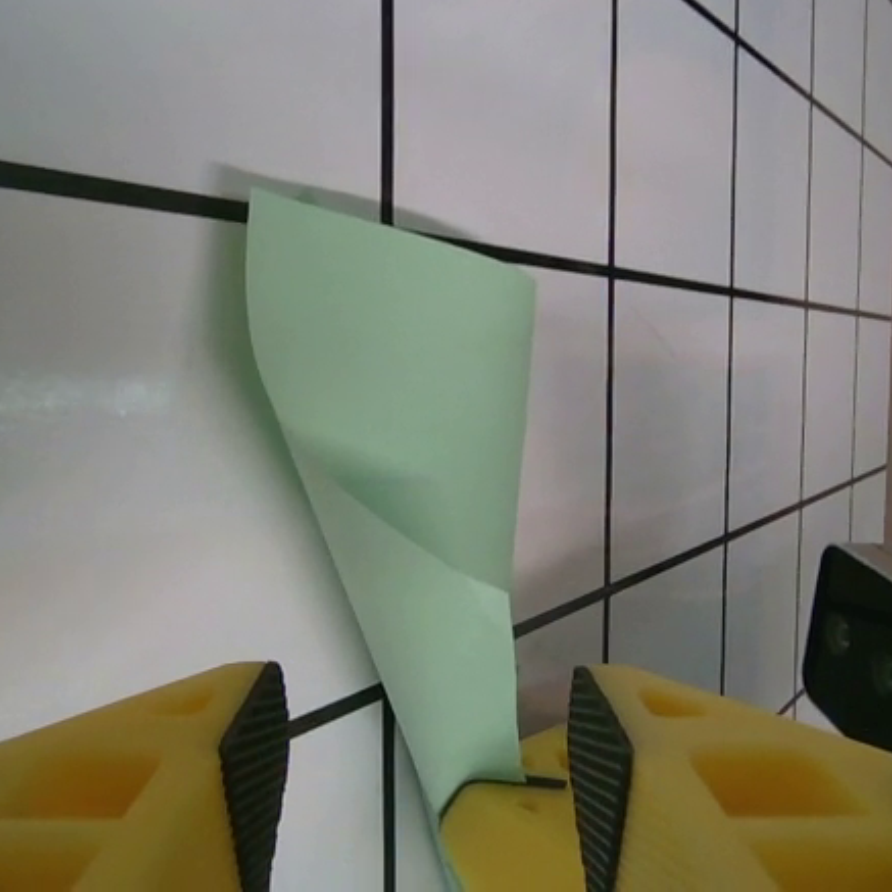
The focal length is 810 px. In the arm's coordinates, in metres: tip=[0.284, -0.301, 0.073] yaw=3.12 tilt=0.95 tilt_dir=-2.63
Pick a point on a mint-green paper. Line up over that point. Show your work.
Mint-green paper: at (390, 335)
Spot straight below the gripper: (137, 605)
Offset right in the image ≈ 0.057 m
Offset up in the image ≈ 0.046 m
Image right, in the arm's axes = (cos(yaw), sin(yaw)) = (cos(3.12), sin(3.12)) = (-1.000, 0.022)
Image up, in the arm's axes = (-sin(yaw), cos(yaw)) = (-0.022, -1.000)
Move = offset right × image right + offset up × image up = 0.057 × (-1.000, 0.022) + 0.046 × (-0.022, -1.000) = (-0.058, -0.045) m
Goal = tip + move = (0.284, -0.301) + (-0.058, -0.045) = (0.226, -0.346) m
Length of the move = √((-0.058)² + (-0.045)²) = 0.073 m
Lined up before moving (within 0.02 m)? 0.073 ≥ 0.02, so no
